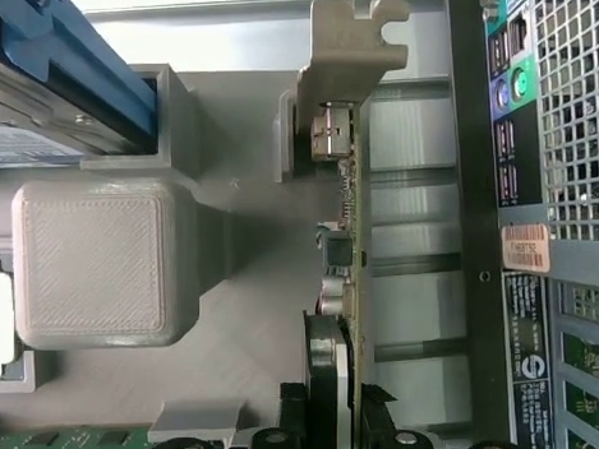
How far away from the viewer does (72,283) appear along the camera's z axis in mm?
82

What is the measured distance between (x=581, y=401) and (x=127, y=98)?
0.709 feet

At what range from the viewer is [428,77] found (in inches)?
9.05

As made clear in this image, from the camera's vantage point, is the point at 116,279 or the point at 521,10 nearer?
the point at 116,279

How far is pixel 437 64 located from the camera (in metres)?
0.230

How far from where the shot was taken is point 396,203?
0.230 metres

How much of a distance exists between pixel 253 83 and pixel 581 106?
0.433ft

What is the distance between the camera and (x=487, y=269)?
0.214 metres

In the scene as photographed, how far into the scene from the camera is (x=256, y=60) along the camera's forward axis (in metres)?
0.229

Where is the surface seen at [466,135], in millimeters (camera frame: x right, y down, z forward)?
(71, -38, 213)

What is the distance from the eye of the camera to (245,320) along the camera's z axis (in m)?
0.222

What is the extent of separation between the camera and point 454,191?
9.02 inches

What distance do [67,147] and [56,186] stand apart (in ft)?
0.321

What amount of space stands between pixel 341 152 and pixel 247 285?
100 mm

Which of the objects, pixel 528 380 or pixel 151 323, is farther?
pixel 528 380

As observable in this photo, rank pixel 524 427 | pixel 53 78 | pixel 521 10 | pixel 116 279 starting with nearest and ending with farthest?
pixel 116 279 < pixel 53 78 < pixel 521 10 < pixel 524 427

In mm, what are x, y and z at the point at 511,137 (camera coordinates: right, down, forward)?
(83, -34, 196)

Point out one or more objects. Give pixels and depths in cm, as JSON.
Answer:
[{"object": "gpu", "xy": [346, 316], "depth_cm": 14.8}, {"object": "memory stick", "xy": [30, 444], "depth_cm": 20.3}]
